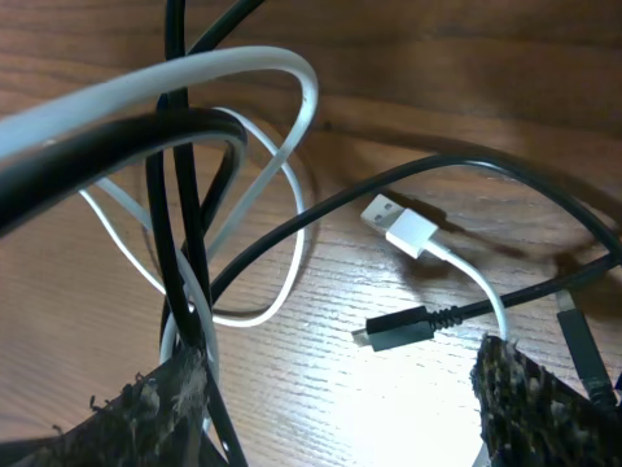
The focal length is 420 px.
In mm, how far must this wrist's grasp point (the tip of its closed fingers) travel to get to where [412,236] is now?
70

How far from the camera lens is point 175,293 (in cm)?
10.4

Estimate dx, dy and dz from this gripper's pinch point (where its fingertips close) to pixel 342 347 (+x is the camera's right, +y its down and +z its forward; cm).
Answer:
(1.0, 1.4, 8.6)

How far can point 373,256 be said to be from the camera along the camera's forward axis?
0.167 metres

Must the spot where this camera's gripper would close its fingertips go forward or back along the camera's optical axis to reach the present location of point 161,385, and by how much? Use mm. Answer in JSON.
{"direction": "back", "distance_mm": 20}

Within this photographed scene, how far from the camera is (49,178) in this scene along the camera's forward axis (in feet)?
0.147

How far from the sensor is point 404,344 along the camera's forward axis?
0.162m

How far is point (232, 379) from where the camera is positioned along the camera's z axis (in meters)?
0.212

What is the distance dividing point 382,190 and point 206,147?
0.278 ft

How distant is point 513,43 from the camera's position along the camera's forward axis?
0.133 meters

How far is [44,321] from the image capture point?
0.895 feet

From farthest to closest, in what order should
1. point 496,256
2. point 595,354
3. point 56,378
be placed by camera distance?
point 56,378, point 496,256, point 595,354

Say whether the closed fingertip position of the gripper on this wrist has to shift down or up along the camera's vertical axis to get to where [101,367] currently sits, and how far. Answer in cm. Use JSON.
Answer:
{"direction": "down", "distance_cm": 4.6}

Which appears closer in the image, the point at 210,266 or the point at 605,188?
the point at 605,188

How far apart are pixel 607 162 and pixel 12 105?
29.7cm

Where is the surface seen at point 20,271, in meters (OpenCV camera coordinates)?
(-0.186, 0.024, 0.275)

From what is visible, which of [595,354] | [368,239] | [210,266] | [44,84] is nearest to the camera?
[595,354]

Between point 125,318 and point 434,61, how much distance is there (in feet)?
0.673

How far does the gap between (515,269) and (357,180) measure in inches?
2.61

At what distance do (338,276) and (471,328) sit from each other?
5.5cm

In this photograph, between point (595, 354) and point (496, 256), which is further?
point (496, 256)

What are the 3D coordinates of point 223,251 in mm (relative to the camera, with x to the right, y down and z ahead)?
(-41, 8, 200)

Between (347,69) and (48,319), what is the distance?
242 millimetres

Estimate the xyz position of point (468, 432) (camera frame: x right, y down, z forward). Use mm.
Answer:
(62, 79, 163)

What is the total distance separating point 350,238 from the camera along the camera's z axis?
0.170 meters

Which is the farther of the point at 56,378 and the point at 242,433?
the point at 56,378

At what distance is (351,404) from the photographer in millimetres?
184
